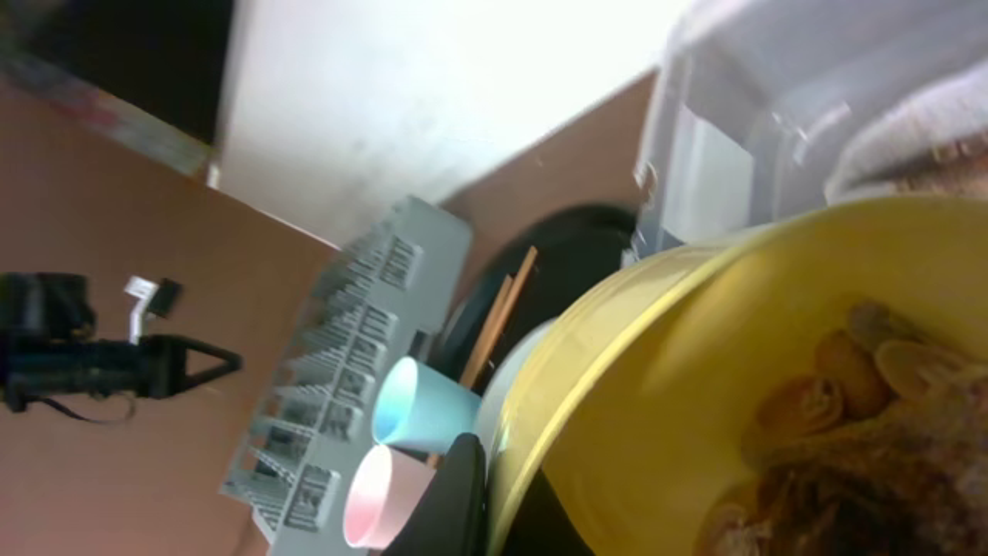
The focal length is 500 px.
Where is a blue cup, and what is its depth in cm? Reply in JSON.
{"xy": [426, 408], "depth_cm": 40.8}
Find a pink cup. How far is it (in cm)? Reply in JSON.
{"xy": [392, 478], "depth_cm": 37.6}
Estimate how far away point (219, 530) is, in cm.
103.6
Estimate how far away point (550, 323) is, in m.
0.439
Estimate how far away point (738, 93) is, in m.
0.297
